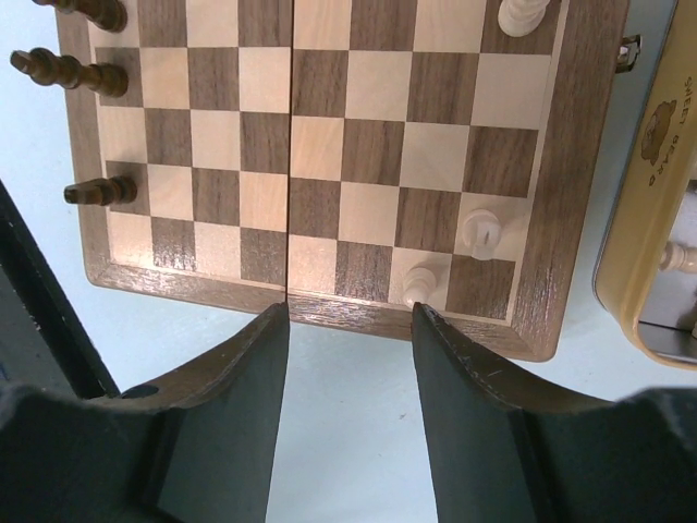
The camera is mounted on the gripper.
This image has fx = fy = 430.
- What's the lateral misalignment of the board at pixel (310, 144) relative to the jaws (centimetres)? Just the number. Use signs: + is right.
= -2.0
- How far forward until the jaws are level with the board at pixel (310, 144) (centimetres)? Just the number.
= 10.0
